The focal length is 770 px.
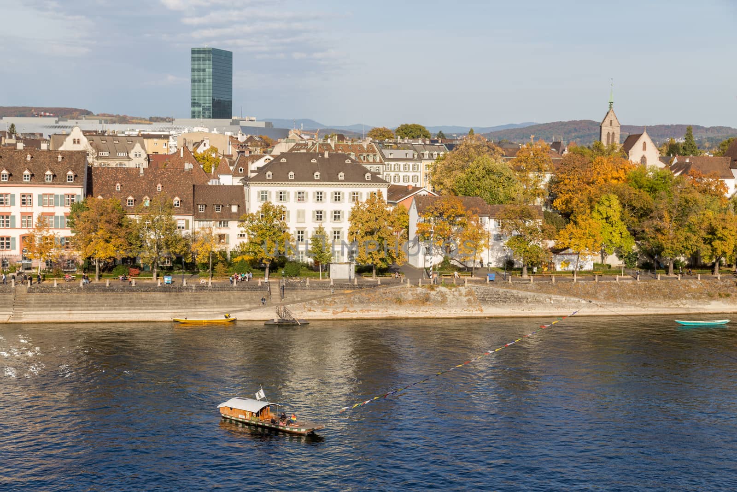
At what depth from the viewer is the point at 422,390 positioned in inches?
2494

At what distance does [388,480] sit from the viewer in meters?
47.4

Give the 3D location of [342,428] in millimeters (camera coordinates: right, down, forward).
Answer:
(-1880, 13141, 55281)

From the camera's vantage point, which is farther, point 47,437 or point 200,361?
point 200,361

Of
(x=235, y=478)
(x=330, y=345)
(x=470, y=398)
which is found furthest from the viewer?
(x=330, y=345)

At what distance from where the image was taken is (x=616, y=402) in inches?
2421

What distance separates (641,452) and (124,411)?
37398 mm

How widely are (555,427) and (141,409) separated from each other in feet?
102

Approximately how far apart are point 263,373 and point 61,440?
18704 millimetres

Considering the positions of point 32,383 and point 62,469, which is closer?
point 62,469

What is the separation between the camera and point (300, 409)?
58281 millimetres

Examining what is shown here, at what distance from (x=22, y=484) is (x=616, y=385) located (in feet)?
153

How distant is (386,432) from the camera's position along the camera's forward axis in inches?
2156

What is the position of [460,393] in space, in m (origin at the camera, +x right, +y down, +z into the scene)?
(7.57, 12.04, 62.72)

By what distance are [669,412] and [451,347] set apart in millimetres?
23047

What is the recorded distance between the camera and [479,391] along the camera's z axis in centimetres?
6328

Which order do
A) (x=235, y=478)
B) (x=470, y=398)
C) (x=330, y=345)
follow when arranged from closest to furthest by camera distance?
(x=235, y=478) < (x=470, y=398) < (x=330, y=345)

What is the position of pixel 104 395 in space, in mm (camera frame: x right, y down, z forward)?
(-20903, 11845, 60562)

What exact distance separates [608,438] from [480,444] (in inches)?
374

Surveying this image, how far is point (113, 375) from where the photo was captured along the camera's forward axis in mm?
65438

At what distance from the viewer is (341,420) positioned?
186ft

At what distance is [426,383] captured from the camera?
213ft

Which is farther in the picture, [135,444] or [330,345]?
[330,345]
